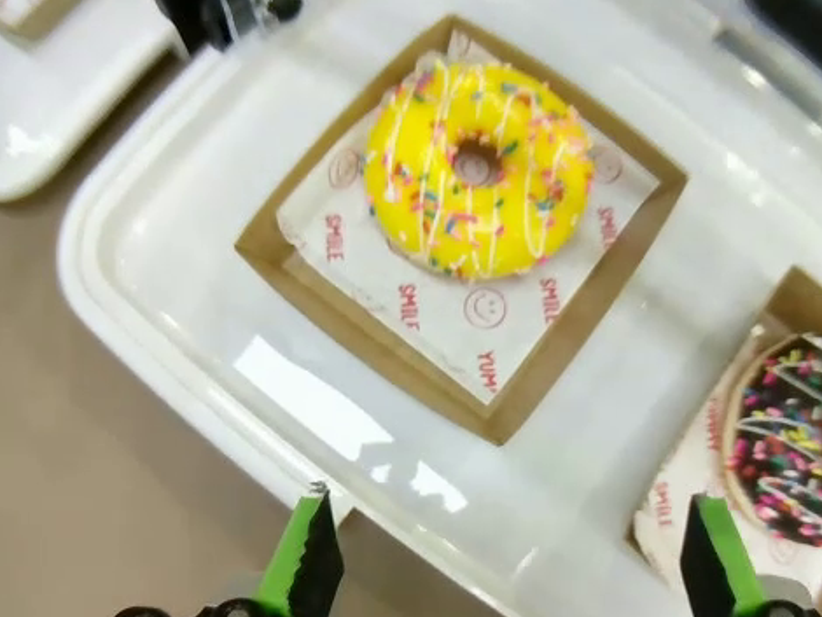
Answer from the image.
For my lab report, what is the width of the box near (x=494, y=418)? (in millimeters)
135

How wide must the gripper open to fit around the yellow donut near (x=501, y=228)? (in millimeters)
90

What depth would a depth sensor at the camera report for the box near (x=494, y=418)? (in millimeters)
247

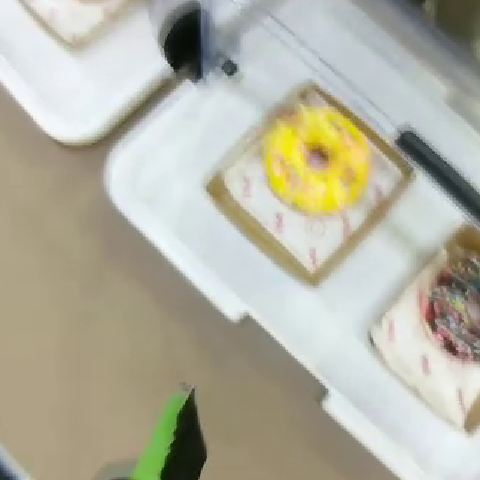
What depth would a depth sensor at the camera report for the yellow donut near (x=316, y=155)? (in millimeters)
468

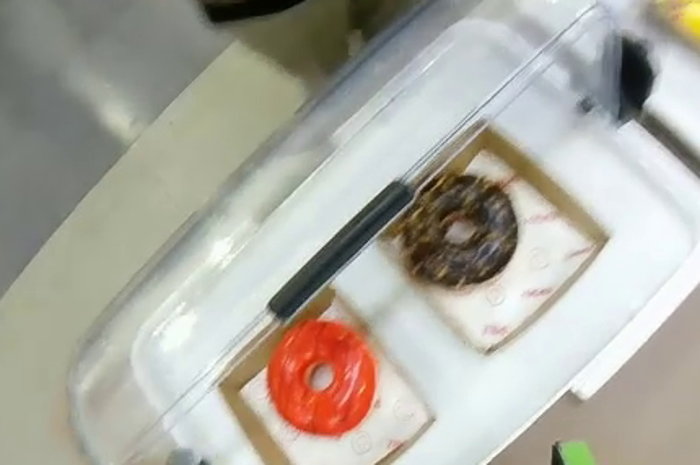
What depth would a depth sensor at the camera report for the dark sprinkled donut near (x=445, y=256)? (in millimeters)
442

